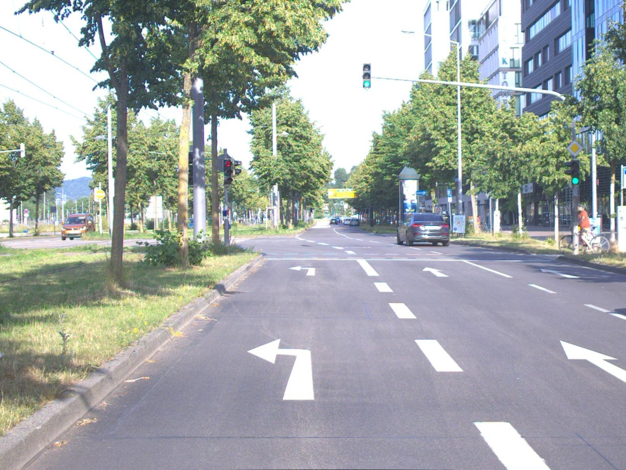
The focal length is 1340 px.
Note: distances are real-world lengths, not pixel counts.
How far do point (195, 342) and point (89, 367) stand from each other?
3759 mm

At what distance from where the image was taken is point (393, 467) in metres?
8.03

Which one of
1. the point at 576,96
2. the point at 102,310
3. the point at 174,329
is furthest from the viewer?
the point at 576,96

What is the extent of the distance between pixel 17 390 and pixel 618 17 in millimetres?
22675

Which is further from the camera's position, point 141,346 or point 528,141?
point 528,141

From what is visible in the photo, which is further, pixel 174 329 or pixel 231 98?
pixel 231 98

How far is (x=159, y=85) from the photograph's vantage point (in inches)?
839

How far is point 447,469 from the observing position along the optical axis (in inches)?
312

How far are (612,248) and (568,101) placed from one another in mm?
4618

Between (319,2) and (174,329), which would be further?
(319,2)

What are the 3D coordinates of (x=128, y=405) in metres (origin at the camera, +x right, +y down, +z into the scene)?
(-1.44, 1.33, 10.51)

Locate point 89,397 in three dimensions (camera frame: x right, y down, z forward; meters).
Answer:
(-1.62, 1.17, 9.76)

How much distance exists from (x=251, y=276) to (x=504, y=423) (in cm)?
1870

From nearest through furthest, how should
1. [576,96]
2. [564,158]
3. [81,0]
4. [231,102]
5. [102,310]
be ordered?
[102,310], [81,0], [231,102], [576,96], [564,158]

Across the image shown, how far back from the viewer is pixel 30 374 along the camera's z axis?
11007 mm

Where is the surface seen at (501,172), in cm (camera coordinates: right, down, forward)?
(937, -305, 6646)

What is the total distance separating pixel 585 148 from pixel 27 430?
3733 centimetres

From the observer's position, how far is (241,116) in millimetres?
41980

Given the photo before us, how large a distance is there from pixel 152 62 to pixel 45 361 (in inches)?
404

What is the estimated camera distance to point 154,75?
2112 cm

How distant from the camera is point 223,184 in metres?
40.3

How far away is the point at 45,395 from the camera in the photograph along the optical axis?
967 centimetres

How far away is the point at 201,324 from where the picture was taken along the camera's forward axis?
1738cm
